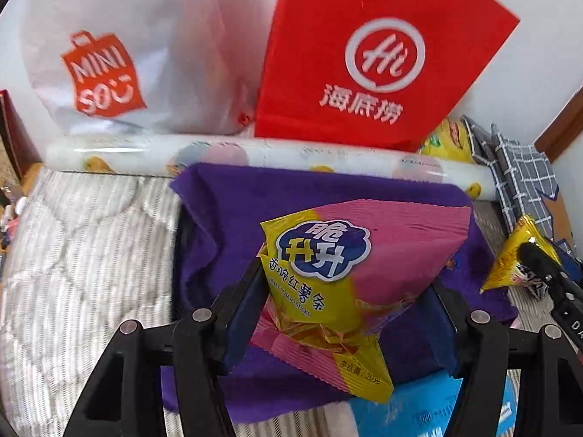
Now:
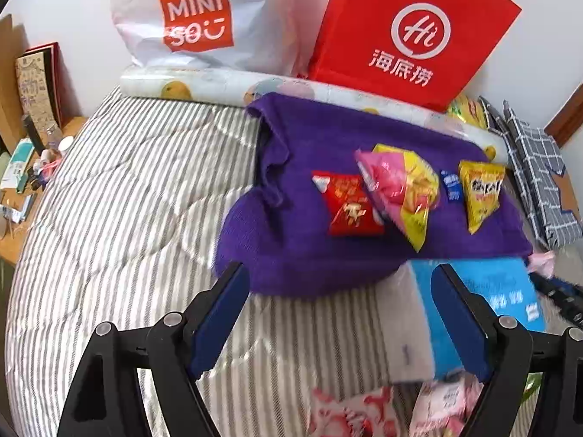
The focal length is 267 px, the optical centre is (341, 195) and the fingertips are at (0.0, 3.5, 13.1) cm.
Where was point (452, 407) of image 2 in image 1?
out of view
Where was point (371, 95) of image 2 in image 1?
[323, 146]
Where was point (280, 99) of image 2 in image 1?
[206, 170]
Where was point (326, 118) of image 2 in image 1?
[265, 187]
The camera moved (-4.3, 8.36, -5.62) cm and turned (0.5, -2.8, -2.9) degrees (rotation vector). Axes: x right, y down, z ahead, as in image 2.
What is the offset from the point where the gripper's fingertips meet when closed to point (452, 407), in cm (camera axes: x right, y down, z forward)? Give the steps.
Same point in image 1: out of view, so can't triangulate
Estimated depth ≈ 14.6 cm
Right of the camera ≈ 8.7 cm
Down from the camera ≈ 16.7 cm
From the fingertips = (right, down, depth) - fingertips = (8.7, 16.7, 14.6) - (0.0, 3.5, 13.1) = (8.7, 13.2, 1.5) cm
Between the fingers? no
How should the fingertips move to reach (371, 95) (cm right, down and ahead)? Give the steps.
Same point in image 1: (323, 146)
Lens distortion: too large to triangulate
Estimated depth ≈ 33.5 cm
Right of the camera ≈ 4.0 cm
Down from the camera ≈ -13.1 cm
From the fingertips = (right, down, depth) - fingertips = (4.0, -13.1, 33.5) - (0.0, 3.5, 13.1) = (4.0, -16.6, 20.4) cm
Between the fingers? no
